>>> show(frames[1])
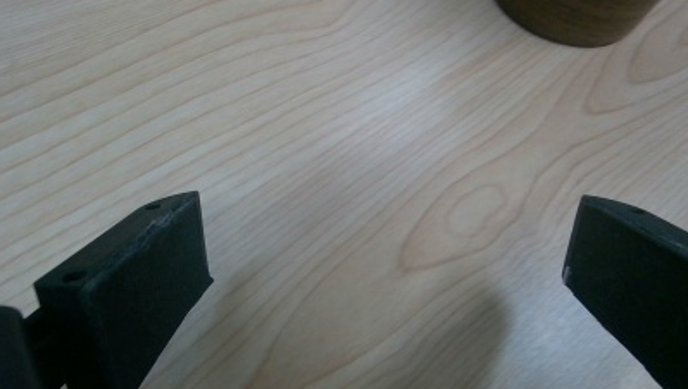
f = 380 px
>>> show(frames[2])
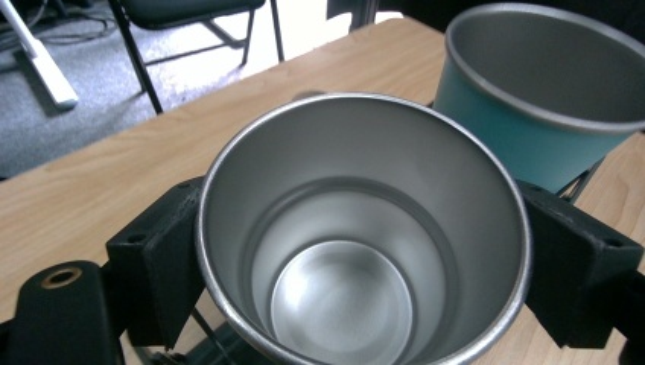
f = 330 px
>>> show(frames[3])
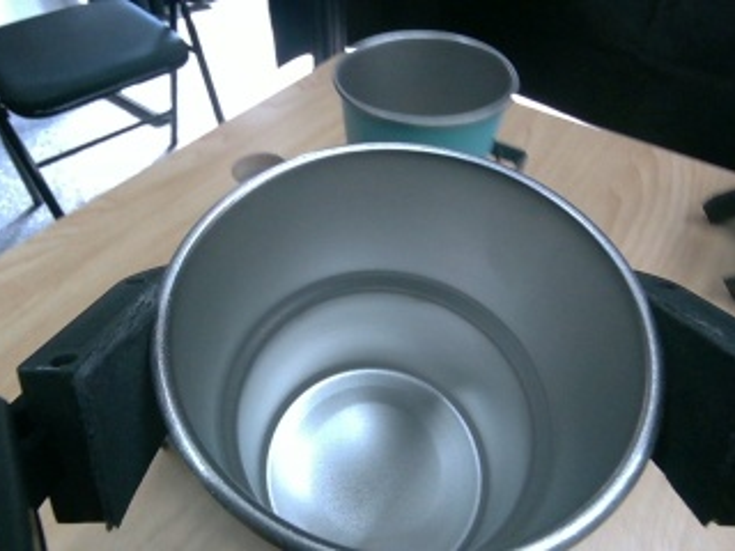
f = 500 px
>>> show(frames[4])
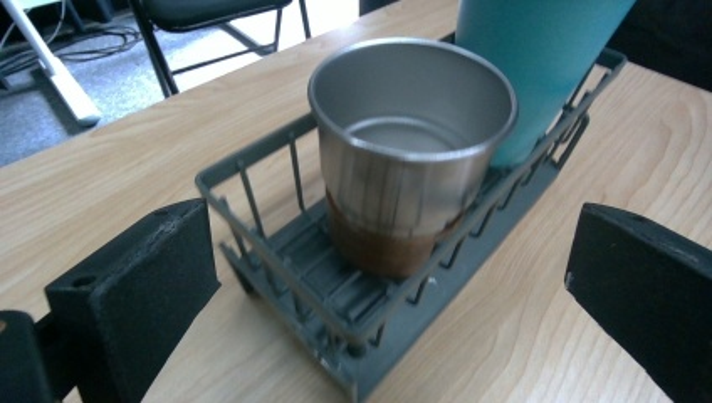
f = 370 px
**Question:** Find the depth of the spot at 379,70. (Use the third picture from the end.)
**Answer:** The depth is 39.8 cm.

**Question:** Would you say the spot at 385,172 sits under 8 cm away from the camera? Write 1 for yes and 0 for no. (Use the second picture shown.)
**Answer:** 0

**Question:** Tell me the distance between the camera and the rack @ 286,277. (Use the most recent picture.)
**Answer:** Looks like 12.0 cm.

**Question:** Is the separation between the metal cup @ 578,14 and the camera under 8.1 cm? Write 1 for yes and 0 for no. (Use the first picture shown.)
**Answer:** 0

